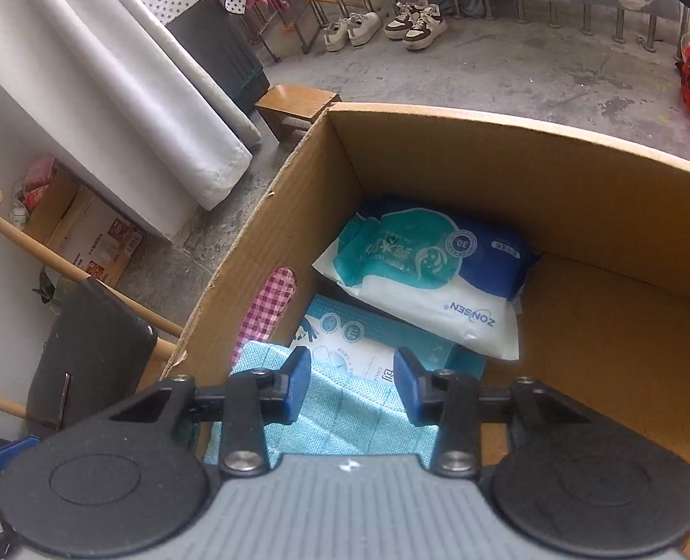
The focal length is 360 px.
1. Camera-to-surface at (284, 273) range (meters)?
0.238
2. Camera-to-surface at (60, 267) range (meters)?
0.581
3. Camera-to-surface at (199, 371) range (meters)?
0.192
